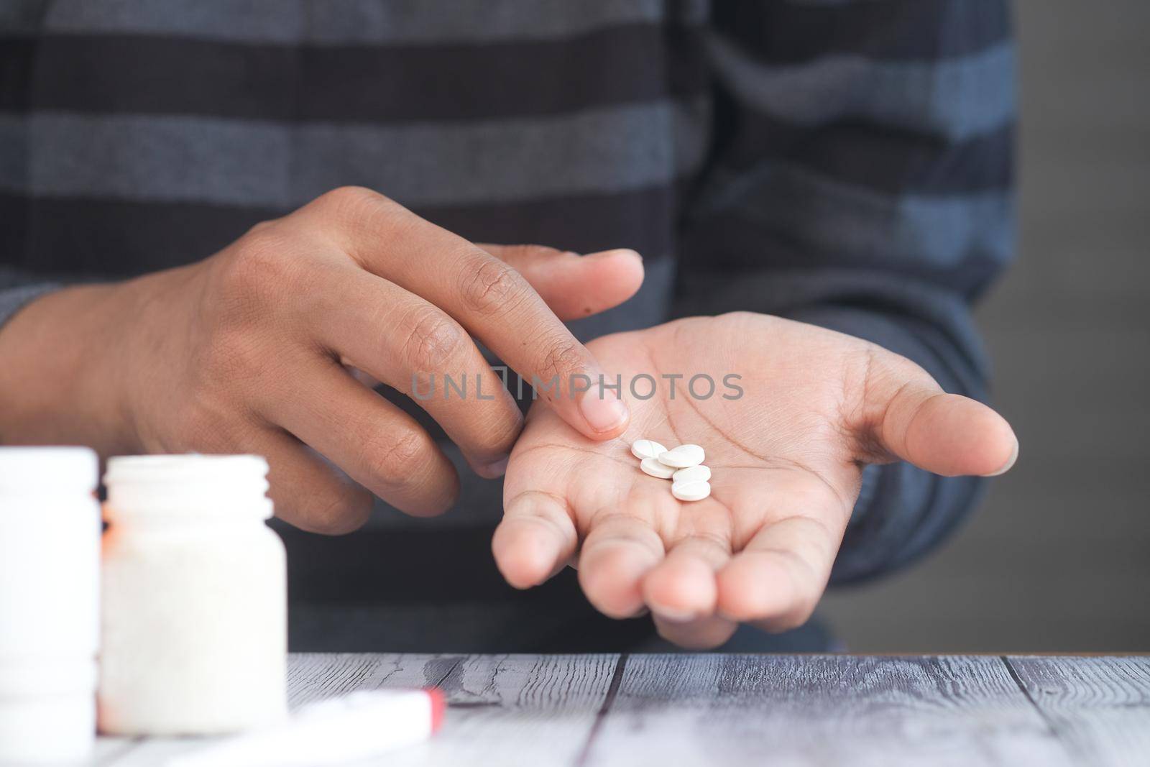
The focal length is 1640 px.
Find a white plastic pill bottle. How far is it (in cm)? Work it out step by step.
Position in the image: (191, 598)
Endpoints: (189, 456), (193, 734)
Size in pixels = √((193 - 189)² + (734 - 456)²) = 278 px
Physical size ≈ 8.0 cm
Distance = focal length · physical size / size in pixels = 1640 · 8.0 / 278 = 47.2 cm
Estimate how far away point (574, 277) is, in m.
0.607
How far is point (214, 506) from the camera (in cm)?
47.2
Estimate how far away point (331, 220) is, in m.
0.599
